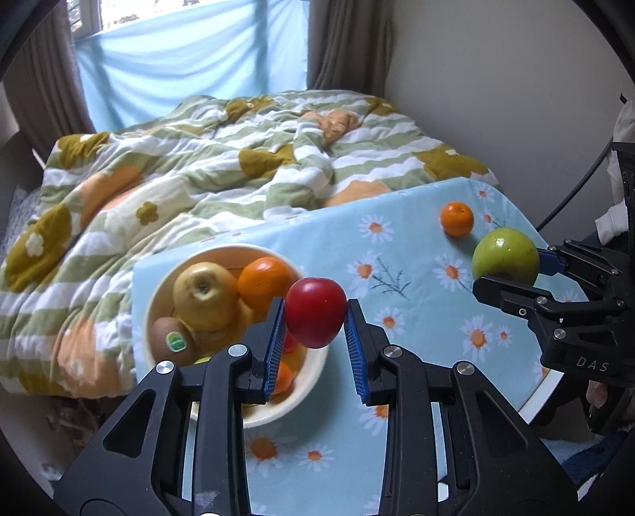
(1) Were the small red fruit near (315, 311) and the yellowish apple swapped, would the camera then see the yellowish apple to the right or left of the small red fruit near (315, 311)?
Solution: right
(2) Should I advise someone starting from the small red fruit near (315, 311) to search to the right in the image for the yellowish apple?
Solution: no
(3) A shout from the camera bounces off each object. Which of the yellowish apple or the small red fruit near (315, 311) sends its echo back quicker?
Solution: the small red fruit
